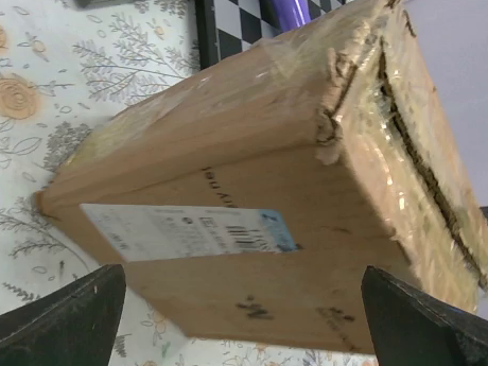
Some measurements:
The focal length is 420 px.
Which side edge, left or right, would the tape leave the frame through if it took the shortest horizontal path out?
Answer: Right.
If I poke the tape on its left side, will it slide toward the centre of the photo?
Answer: No.
